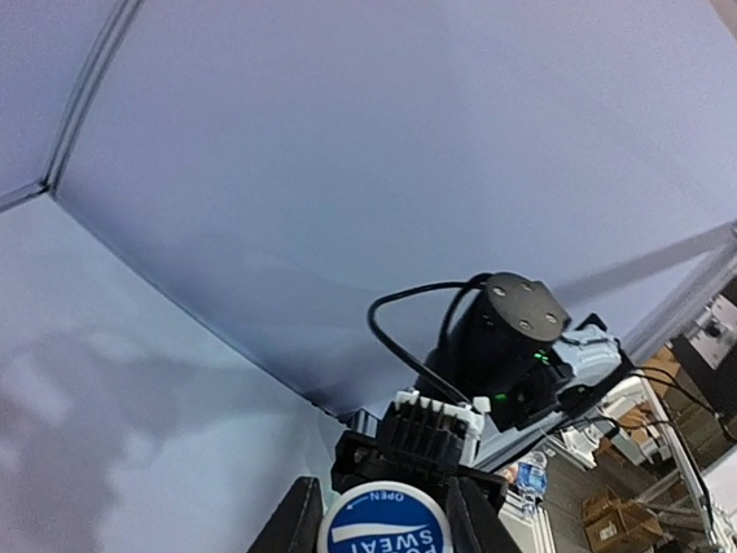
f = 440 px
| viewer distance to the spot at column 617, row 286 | 651 millimetres |
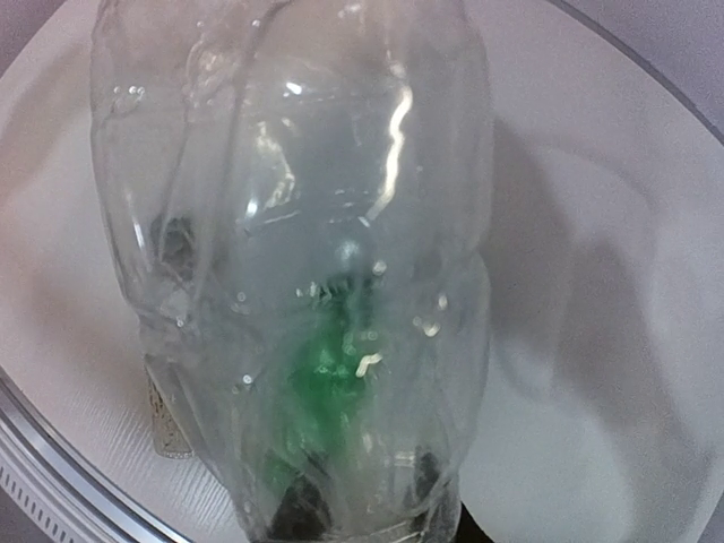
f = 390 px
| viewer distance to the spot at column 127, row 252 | 284 millimetres |
